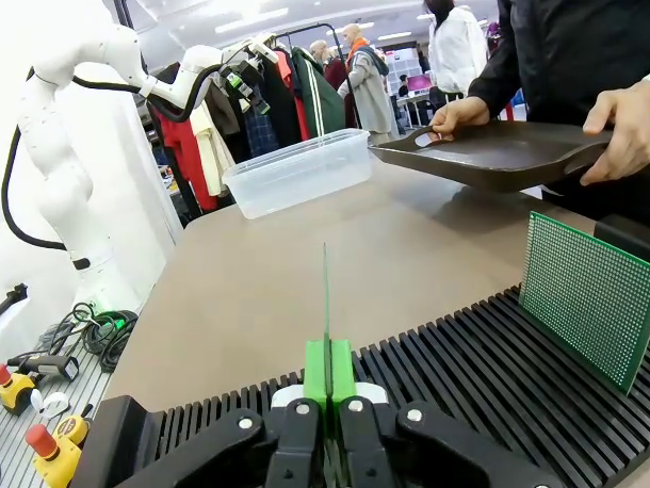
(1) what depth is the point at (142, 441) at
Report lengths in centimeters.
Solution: In camera coordinates, the point at (142, 441) has a depth of 23.2 cm.
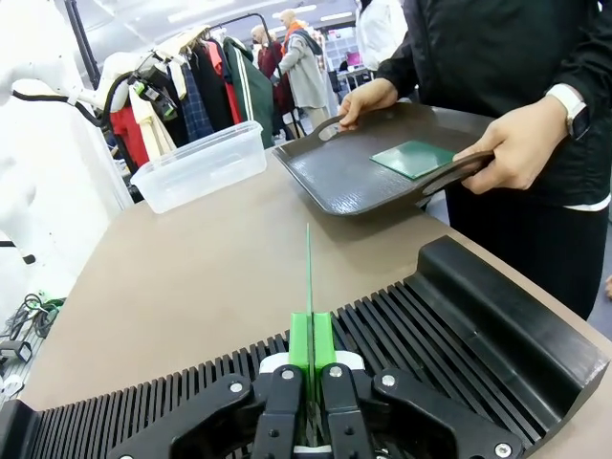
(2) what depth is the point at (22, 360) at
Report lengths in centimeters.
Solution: In camera coordinates, the point at (22, 360) has a depth of 59.9 cm.
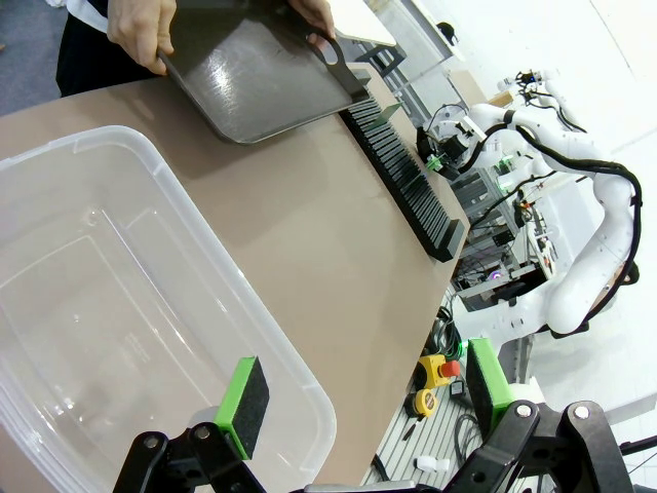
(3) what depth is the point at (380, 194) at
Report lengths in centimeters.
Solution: In camera coordinates, the point at (380, 194) has a depth of 77.3 cm.
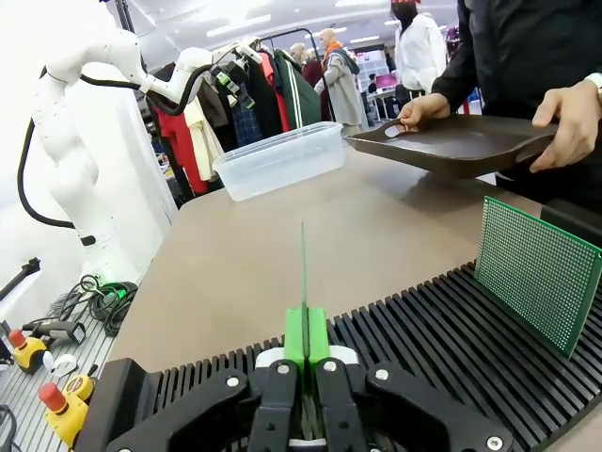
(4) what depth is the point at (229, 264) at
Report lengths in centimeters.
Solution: In camera coordinates, the point at (229, 264) has a depth of 48.1 cm.
